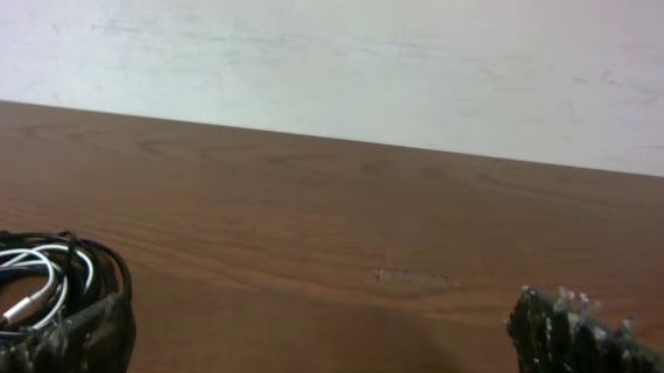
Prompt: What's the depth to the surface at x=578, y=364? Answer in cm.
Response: 7.5

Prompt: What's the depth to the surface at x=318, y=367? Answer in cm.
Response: 26.7

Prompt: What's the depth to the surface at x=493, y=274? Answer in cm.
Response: 37.0

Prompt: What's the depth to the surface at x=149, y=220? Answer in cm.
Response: 39.6

